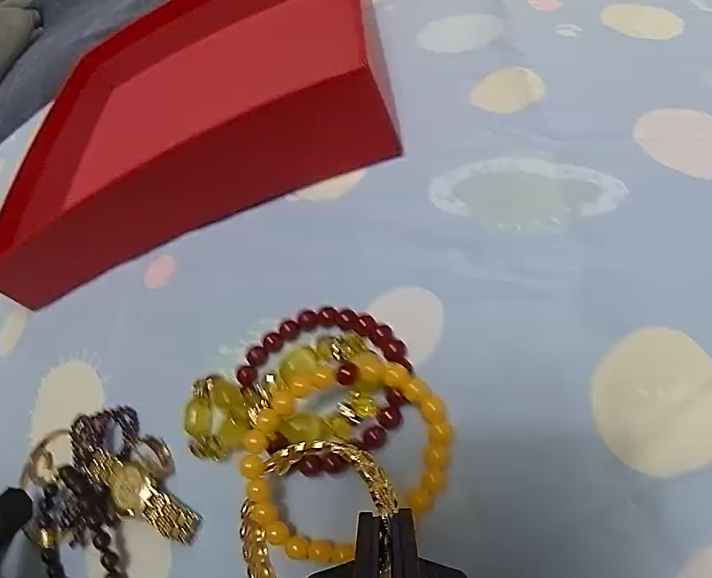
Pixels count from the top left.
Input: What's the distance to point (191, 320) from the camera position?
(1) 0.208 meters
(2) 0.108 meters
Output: 1
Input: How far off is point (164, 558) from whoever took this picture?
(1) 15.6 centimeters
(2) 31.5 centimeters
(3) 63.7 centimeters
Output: 1
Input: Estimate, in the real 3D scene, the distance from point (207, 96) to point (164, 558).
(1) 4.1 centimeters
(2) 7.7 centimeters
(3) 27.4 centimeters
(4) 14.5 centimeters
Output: 3
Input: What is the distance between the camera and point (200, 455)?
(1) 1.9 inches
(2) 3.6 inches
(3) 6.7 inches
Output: 3
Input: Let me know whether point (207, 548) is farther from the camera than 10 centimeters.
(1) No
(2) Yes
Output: 2
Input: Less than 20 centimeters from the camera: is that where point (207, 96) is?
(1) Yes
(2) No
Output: 2
